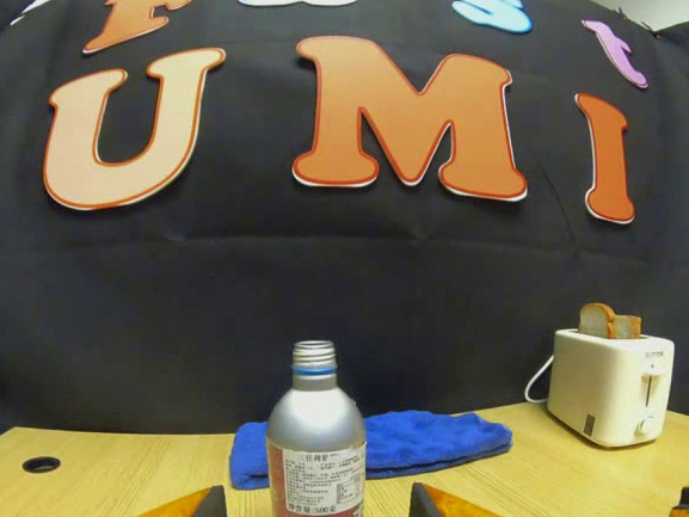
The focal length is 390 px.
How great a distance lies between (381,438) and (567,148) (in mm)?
650

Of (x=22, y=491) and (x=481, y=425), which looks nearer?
(x=22, y=491)

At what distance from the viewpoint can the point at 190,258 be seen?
1.566ft

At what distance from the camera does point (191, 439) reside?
0.441 meters

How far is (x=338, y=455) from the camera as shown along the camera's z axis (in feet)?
0.571

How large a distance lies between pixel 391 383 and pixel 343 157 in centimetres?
36.9

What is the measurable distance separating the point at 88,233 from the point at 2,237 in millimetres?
176

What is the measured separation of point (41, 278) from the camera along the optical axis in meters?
0.434

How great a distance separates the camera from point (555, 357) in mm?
537

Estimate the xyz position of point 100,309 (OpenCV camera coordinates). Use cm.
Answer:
(-33.6, 6.7, 44.9)

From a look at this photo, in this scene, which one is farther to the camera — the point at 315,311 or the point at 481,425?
the point at 315,311

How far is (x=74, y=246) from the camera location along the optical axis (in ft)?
1.473

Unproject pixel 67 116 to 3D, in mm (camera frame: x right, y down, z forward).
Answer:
(-440, -302, 475)

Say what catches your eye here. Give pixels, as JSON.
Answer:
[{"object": "silver water bottle", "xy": [315, 457]}]

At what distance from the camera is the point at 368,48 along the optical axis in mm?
546

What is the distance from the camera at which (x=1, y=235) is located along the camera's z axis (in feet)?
1.395

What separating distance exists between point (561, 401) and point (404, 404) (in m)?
0.257

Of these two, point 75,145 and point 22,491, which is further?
point 75,145
